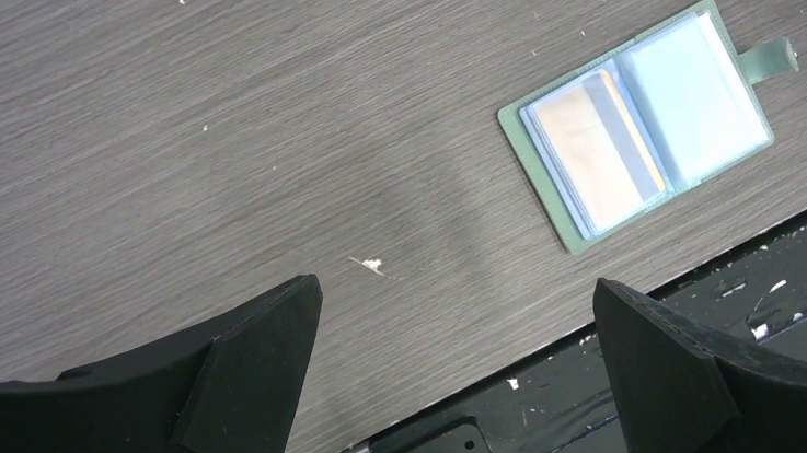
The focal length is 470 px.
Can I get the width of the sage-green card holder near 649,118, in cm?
9.9 centimetres
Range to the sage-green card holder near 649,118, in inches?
11.4 inches
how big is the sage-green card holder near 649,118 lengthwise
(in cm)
17.8 centimetres
